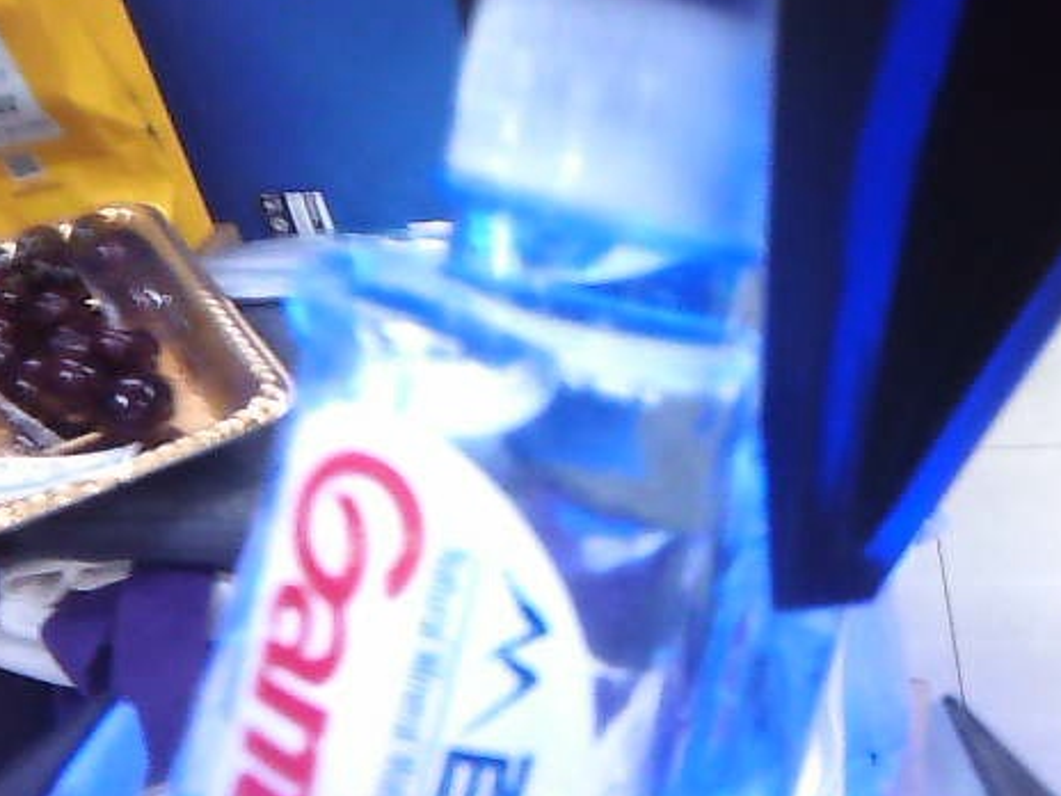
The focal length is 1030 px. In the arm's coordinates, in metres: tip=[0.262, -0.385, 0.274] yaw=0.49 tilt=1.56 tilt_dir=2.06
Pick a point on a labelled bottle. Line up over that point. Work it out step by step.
Labelled bottle: pixel (495, 570)
Spot straight below the gripper: (526, 711)
Gap right in the image ≈ 0.006 m (measured parallel to the ground, though from here the point appears left of the landing spot)
Gap up in the image ≈ -0.012 m (measured parallel to the ground, though from here the point appears above the landing spot)
Image right, in the arm's axes = (cos(yaw), sin(yaw)) = (cos(0.49), sin(0.49)) = (0.882, 0.471)
Image up, in the arm's axes = (-sin(yaw), cos(yaw)) = (-0.471, 0.882)
Move = gap right × image right + gap up × image up = 0.006 × (0.882, 0.471) + (-0.012) × (-0.471, 0.882) = (0.011, -0.008) m
New position = tip + move = (0.262, -0.385) + (0.011, -0.008) = (0.273, -0.393) m
Length of the move = √(0.011² + (-0.008)²) = 0.014 m
Lined up before moving (within 0.02 m)? 0.014 < 0.02, so yes
